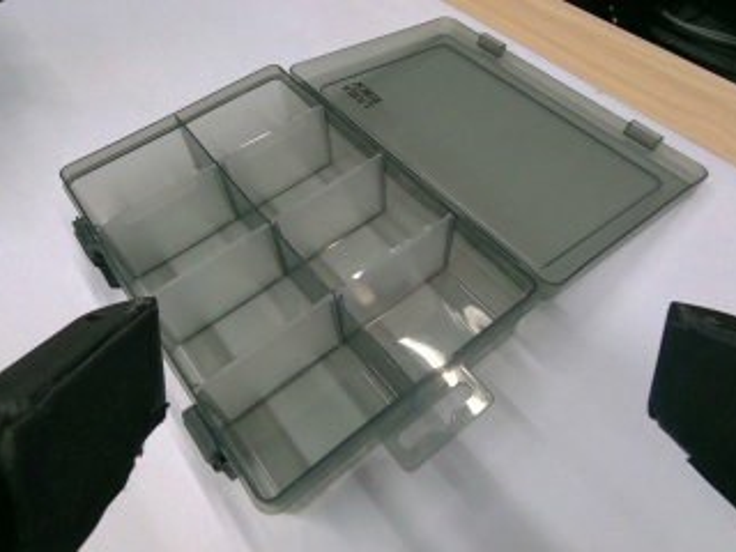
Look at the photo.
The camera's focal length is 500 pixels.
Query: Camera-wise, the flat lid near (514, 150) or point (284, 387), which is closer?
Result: point (284, 387)
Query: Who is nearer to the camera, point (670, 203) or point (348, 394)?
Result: point (348, 394)
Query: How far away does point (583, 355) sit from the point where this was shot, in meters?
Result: 0.224
